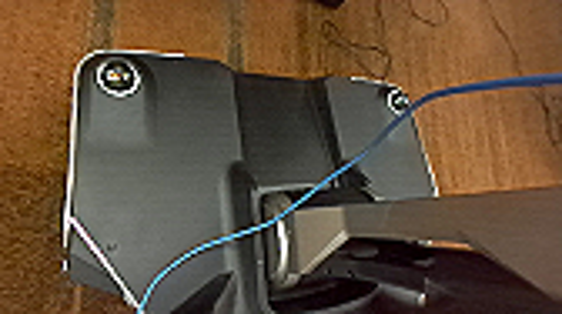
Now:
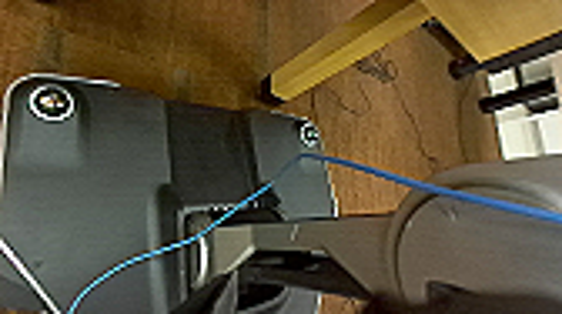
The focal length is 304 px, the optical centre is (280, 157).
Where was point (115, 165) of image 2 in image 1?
[183, 142]
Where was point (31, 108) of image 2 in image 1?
[98, 83]
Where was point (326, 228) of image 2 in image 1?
[469, 211]
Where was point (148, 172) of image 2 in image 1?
[218, 148]
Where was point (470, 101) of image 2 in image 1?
out of view
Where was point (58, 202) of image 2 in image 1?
[128, 181]
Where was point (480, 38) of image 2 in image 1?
out of view
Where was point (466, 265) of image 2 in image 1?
out of view
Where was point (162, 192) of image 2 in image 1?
[233, 171]
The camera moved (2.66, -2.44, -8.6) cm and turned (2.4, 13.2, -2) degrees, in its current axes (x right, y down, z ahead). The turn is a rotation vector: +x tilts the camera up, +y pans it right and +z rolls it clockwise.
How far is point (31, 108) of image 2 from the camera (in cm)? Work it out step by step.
Match in image 1: (98, 83)
Lens distortion: small
With the camera's turn undone = (98, 83) rotated by (-2.4, -13.2, 2) degrees = (-8, 75)
Shift in x = -8 - 31 = -39 px
Pixels from centre = -8 - 280 = -288 px
Depth = (focal length · move right - pixels from centre · move ahead) / shift = (304 · 2.66 - (-288) · (-8.6)) / (-39) = (808.64 - 2476.8) / (-39) = -1668.16 / (-39) = 42.8 cm
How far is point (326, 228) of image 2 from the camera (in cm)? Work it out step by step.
Match in image 1: (469, 211)
Lens distortion: small
With the camera's turn undone = (469, 211) rotated by (-2.4, -13.2, 2) degrees = (382, 223)
Shift in x = 382 - 326 = 56 px
Pixels from centre = 382 - 280 = 102 px
Depth = (focal length · move right - pixels from centre · move ahead) / shift = (304 · 2.66 - 102 · (-8.6)) / 56 = (808.64 - (-877.2)) / 56 = 1685.84 / 56 = 30.1 cm
